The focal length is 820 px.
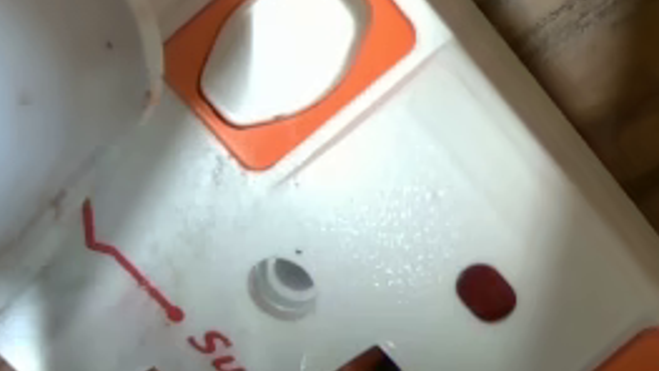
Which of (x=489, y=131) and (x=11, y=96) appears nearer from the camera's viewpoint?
(x=11, y=96)

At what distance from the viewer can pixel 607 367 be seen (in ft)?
0.271

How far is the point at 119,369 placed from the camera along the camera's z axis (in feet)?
0.322

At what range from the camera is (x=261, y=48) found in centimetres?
8.0

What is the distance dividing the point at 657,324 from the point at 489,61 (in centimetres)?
3.3

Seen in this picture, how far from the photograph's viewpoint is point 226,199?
8.5cm

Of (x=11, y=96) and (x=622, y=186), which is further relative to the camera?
(x=622, y=186)

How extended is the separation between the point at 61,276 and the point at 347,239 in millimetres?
33

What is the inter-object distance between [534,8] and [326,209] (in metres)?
0.035

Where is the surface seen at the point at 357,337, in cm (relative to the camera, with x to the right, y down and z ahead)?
(0.3, 1.6, 8.7)

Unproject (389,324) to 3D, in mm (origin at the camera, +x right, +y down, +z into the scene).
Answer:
(7, 14, 85)

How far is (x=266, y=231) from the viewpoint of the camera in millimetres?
85

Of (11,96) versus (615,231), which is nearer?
(11,96)

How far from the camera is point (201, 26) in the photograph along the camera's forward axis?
8.0 cm

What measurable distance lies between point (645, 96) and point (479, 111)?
0.027 m

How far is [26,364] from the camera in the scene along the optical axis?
0.335 ft

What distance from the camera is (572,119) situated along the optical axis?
0.318 feet

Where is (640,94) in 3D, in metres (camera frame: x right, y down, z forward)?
(0.037, -0.011, 0.093)

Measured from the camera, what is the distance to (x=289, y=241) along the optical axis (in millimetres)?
85

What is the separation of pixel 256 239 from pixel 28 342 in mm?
33
